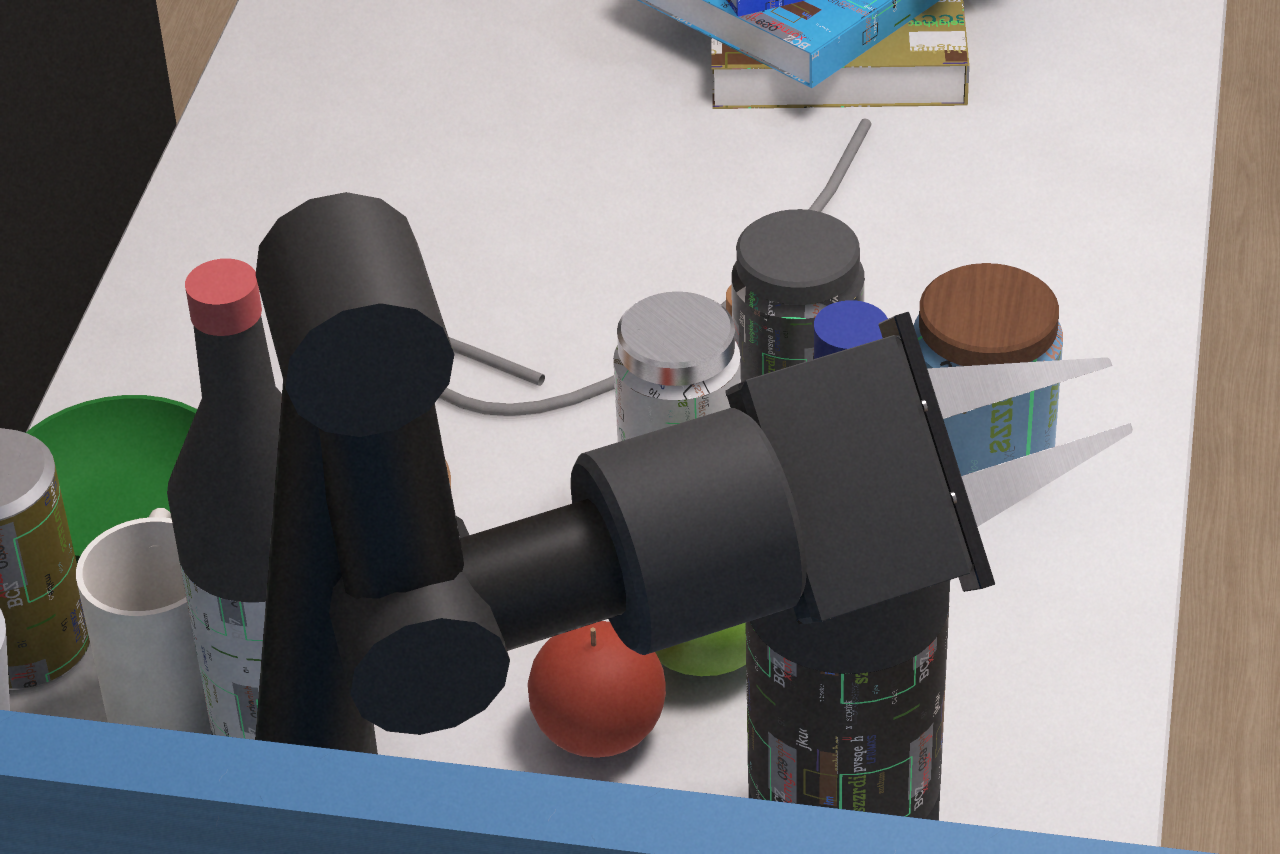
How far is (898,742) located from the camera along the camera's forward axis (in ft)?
4.392

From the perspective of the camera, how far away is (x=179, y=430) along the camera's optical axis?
163.3cm

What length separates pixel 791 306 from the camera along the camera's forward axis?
1.531 metres

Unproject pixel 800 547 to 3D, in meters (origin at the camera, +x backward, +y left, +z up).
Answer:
(-1.051, -0.055, -0.041)

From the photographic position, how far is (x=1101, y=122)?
183.9 cm

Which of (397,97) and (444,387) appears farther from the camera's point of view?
(397,97)

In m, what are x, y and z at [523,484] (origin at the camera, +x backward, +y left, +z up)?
(-1.622, 0.061, -0.030)

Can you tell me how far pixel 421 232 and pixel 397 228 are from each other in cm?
78.3

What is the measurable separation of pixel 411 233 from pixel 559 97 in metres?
0.877

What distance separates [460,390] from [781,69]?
0.309 meters

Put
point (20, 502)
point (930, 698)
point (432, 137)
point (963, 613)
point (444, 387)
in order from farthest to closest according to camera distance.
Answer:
point (432, 137), point (963, 613), point (20, 502), point (930, 698), point (444, 387)

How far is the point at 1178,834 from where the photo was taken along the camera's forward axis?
250.1 centimetres

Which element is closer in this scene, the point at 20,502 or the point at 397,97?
the point at 20,502

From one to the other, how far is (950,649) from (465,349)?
0.339 m

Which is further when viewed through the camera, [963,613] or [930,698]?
[963,613]

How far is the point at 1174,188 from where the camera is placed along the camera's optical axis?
179.0cm

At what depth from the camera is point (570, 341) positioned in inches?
67.19

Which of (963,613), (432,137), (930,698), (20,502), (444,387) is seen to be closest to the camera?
(444,387)

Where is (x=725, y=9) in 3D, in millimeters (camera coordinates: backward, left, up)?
(-1843, -51, 249)

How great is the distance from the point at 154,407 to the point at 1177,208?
595mm

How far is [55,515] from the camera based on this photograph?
1472 millimetres

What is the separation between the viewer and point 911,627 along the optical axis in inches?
50.96

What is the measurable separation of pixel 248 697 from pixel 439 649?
0.391 meters
